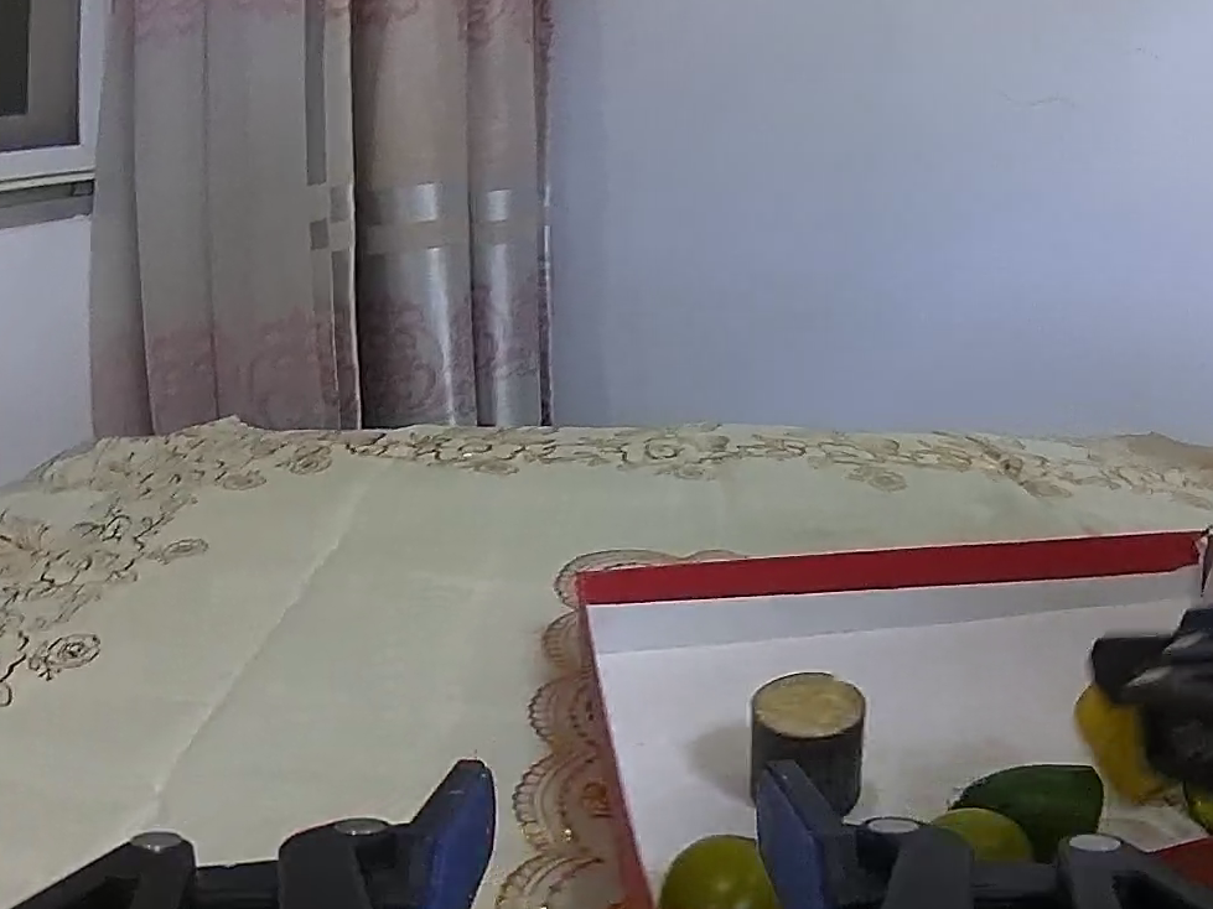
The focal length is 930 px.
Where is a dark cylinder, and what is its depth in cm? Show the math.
Location: (804, 717)
Endpoints: (751, 740), (861, 746)
Size in the image = √((861 − 751)² + (746 − 740)²) = 110 px
True size ≈ 3.2 cm
Depth = focal length × true size / size in the image = 930 × 3.2 / 110 = 27.1 cm
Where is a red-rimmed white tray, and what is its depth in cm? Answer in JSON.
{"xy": [962, 644], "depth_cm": 36.6}
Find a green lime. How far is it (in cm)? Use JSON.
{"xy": [721, 873], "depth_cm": 20.6}
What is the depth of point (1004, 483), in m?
0.57
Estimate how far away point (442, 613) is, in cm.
39.6
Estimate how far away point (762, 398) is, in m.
1.29
